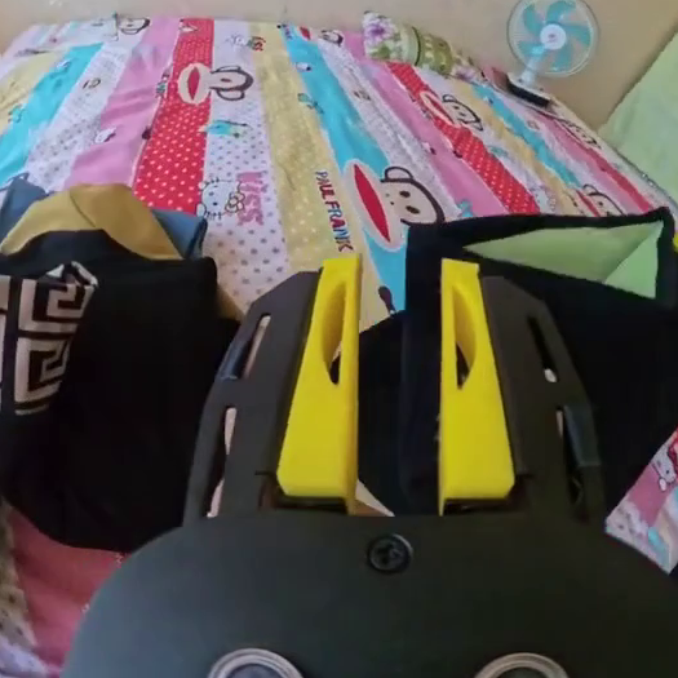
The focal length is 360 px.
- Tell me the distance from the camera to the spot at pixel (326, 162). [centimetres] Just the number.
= 68.1
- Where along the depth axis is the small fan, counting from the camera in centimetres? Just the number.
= 101.0
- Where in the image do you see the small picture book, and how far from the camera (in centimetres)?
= not found
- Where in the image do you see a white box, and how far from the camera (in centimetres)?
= white box not visible
